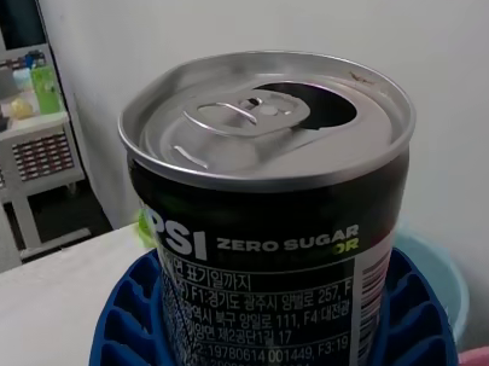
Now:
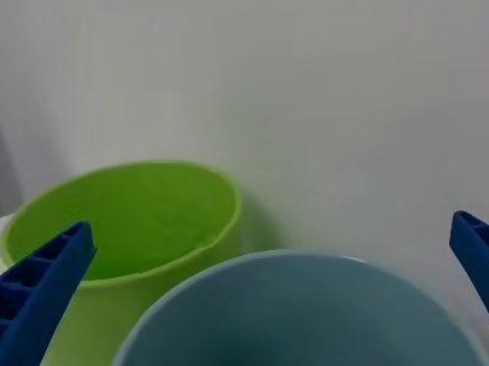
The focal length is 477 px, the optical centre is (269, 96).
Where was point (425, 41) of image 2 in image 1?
[417, 62]
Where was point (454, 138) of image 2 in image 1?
[445, 132]
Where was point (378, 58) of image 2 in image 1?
[389, 76]
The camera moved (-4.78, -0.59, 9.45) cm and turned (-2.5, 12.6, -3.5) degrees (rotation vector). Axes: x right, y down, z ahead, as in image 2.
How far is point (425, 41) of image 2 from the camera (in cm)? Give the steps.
Same point in image 1: (417, 62)
Lens distortion: small
With the camera's turn undone = (417, 62) rotated by (2.5, -12.6, 3.5) degrees = (310, 48)
Disparity in x = 310 - 425 = -115 px
Pixels from centre = 310 - 269 = 41 px
Depth = (focal length * move right - pixels from centre * move ahead) / disparity = (477 * (-4.78) - 41 * 9.45) / (-115) = (-2280.06 - 387.45) / (-115) = -2667.51 / (-115) = 23.2 cm
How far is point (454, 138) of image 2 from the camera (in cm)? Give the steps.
Same point in image 1: (445, 132)
Lens distortion: small
With the camera's turn undone = (445, 132) rotated by (2.5, -12.6, 3.5) degrees = (331, 117)
Disparity in x = 331 - 454 = -123 px
Pixels from centre = 331 - 269 = 62 px
Depth = (focal length * move right - pixels from centre * move ahead) / disparity = (477 * (-4.78) - 62 * 9.45) / (-123) = (-2280.06 - 585.9) / (-123) = -2865.96 / (-123) = 23.3 cm
